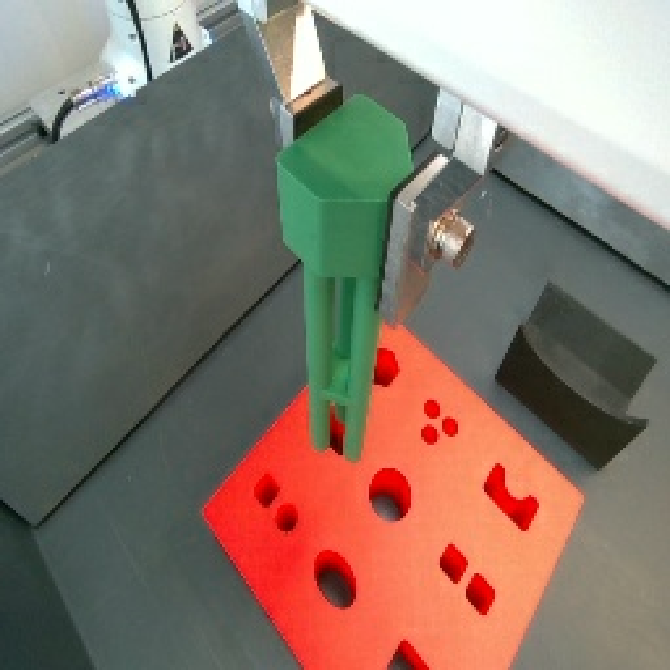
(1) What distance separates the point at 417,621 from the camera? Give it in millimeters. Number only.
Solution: 303
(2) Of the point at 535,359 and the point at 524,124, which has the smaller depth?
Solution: point at 524,124
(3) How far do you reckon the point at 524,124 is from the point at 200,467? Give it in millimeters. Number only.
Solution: 393
